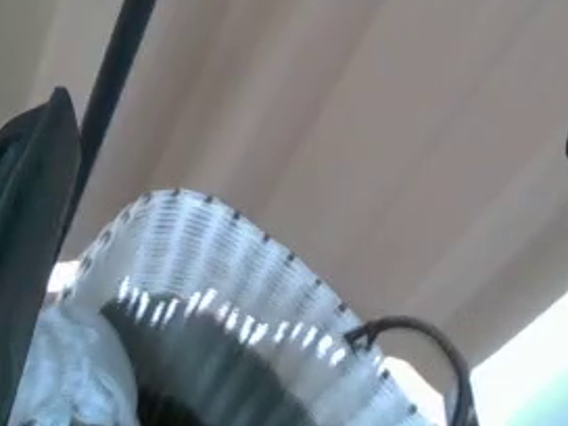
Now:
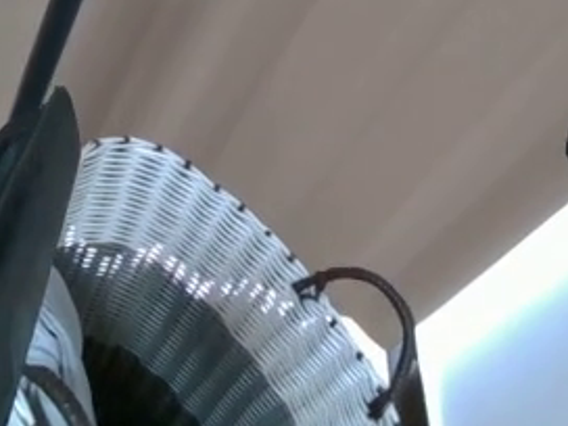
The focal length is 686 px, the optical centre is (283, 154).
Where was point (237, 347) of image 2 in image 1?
[290, 397]
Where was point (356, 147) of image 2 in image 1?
[402, 192]
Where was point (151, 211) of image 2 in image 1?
[202, 261]
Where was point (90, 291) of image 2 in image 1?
[144, 341]
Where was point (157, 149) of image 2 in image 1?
[207, 199]
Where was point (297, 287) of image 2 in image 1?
[349, 337]
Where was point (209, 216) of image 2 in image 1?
[260, 264]
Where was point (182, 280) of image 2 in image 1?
[234, 330]
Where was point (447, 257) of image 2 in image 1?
[500, 301]
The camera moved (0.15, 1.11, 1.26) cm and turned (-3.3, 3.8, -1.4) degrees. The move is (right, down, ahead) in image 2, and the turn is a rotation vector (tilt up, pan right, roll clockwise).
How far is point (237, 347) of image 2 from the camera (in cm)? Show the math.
Same point in image 1: (290, 397)
Lens distortion: small
Corrected for the turn = (290, 397) rotated by (3.3, -3.8, 1.4) degrees = (239, 353)
Disparity in y = 353 - 347 = 6 px, too small to triangulate
Depth ≈ 72.1 cm
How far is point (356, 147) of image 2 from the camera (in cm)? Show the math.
Same point in image 1: (402, 192)
Lens distortion: small
Corrected for the turn = (402, 192) rotated by (3.3, -3.8, 1.4) degrees = (355, 155)
Disparity in y = 155 - 147 = 8 px, too small to triangulate
Depth ≈ 97.1 cm
